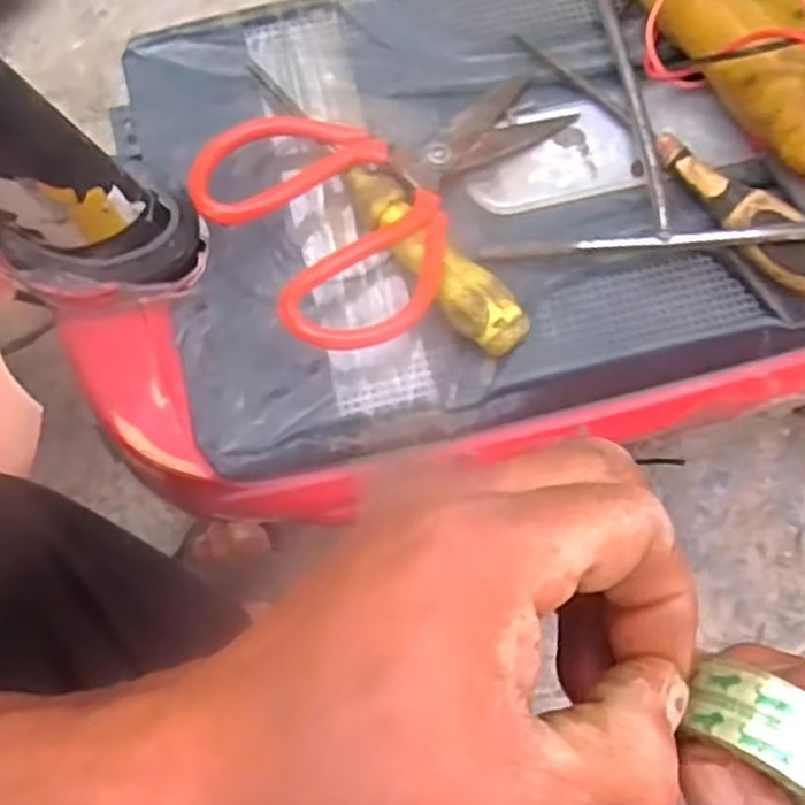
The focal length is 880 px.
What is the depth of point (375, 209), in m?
0.433
